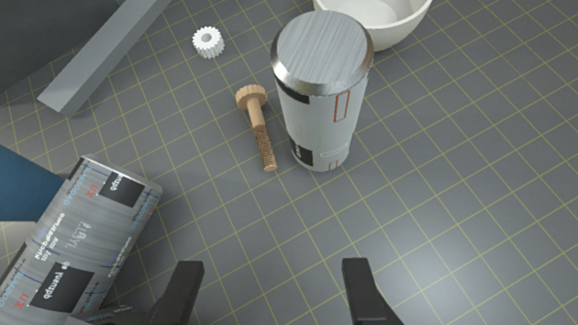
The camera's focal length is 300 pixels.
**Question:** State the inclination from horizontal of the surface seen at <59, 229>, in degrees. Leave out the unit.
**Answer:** 6

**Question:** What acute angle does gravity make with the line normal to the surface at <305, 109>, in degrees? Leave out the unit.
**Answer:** 90

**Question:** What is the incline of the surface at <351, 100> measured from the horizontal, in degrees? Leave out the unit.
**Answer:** 90

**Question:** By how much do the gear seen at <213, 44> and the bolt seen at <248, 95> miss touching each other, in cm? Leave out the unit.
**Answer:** 6.7

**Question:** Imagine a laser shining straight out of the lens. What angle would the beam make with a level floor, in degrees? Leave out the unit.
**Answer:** 70

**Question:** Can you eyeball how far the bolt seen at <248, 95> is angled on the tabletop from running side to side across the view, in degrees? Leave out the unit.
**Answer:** 74

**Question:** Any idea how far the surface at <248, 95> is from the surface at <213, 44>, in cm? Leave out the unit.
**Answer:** 8.2

